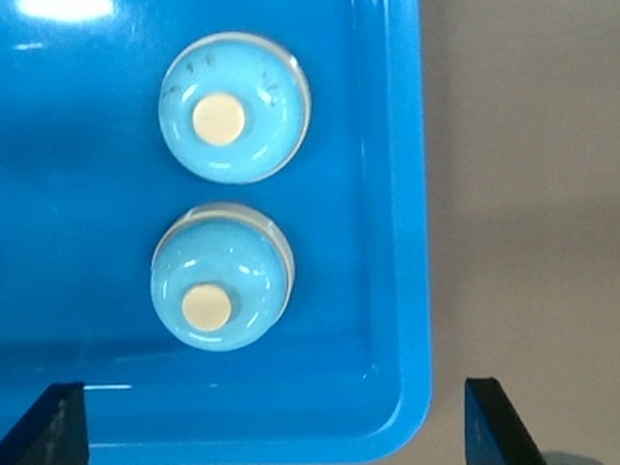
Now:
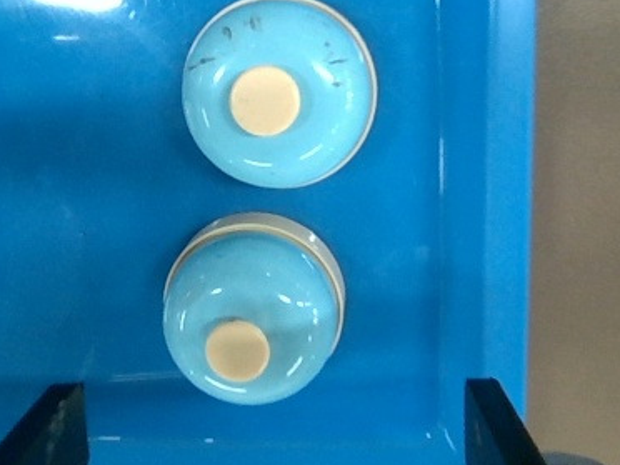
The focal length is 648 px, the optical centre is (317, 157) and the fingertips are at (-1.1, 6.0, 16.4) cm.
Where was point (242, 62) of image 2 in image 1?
[201, 90]
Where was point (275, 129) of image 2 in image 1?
[227, 140]
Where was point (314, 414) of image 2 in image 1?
[274, 360]
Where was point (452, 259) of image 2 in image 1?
[372, 233]
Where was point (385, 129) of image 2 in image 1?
[320, 132]
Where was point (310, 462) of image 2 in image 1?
[272, 397]
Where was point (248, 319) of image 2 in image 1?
[214, 283]
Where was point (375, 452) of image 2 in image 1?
[324, 388]
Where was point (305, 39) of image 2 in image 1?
[248, 71]
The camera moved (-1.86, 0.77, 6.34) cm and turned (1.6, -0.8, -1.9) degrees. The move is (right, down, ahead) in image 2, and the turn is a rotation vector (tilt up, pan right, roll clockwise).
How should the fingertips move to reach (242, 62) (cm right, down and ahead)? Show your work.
In image 1: (201, 90)
Lens distortion: small
Corrected for the turn = (201, 90) rotated by (-1.6, 0.8, 1.9) degrees = (213, 105)
Shift in y = 105 − 62 = 43 px
Pixels from centre = 105 − 157 = -52 px
Depth = (focal length × move down − pixels from centre × move ahead) / shift = (648 × 0.77 − (-52) × 6.34) / 43 = (498.96 − (-329.68)) / 43 = 828.64 / 43 = 19.3 cm
Right of the camera = (x − centre x) × depth / focal length = (242 − 317) × 19.3 / 648 = -2.2 cm
Down from the camera = (y − centre y) × depth / focal length = (62 − 157) × 19.3 / 648 = -2.8 cm
Offset = (right, down, depth) − fingertips = (-2.2, -2.8, 19.3) − (-1.1, 6.0, 16.4) = (-1.1, -8.8, 2.9) cm
Between the fingers? no
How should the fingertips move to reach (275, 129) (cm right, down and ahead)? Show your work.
In image 1: (227, 140)
Lens distortion: small
Corrected for the turn = (227, 140) rotated by (-1.6, 0.8, 1.9) degrees = (237, 155)
Shift in x = 237 − 275 = -38 px
Pixels from centre = 237 − 317 = -80 px
Depth = (focal length × move right − pixels from centre × move ahead) / shift = (648 × (-1.86) − (-80) × 6.34) / (-38) = (-1205.28 − (-507.2)) / (-38) = -698.08 / (-38) = 18.4 cm
Right of the camera = (x − centre x) × depth / focal length = (275 − 317) × 18.4 / 648 = -1.2 cm
Down from the camera = (y − centre y) × depth / focal length = (129 − 157) × 18.4 / 648 = -0.8 cm
Offset = (right, down, depth) − fingertips = (-1.2, -0.8, 18.4) − (-1.1, 6.0, 16.4) = (-0.1, -6.8, 2.0) cm
Between the fingers? no
